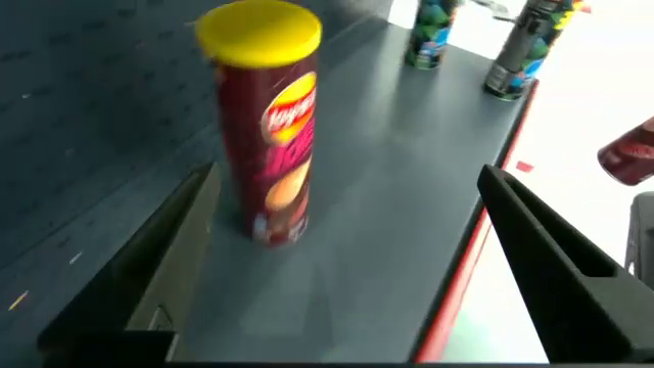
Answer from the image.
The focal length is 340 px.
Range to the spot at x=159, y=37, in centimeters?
Close to 28.3 centimeters.
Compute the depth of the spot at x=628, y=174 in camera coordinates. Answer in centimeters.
That's 43.7 centimeters.
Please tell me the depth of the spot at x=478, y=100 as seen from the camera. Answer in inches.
20.4 inches or so.
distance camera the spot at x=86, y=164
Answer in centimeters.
Close to 27.6 centimeters.
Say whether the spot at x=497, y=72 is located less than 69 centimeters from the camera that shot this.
yep
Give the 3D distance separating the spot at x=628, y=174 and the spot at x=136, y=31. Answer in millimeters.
It comes to 584 millimeters.
